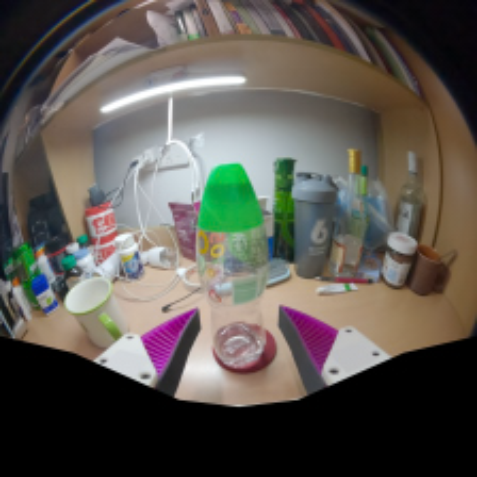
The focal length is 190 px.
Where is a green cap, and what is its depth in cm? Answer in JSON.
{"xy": [228, 203], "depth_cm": 13.5}
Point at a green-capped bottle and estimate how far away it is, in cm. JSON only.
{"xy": [233, 254], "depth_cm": 13.8}
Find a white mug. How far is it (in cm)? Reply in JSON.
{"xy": [92, 301], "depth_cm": 23.9}
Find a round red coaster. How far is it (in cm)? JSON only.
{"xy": [269, 354], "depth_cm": 21.5}
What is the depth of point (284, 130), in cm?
51.7
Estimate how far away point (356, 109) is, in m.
0.45
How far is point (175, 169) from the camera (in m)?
0.57
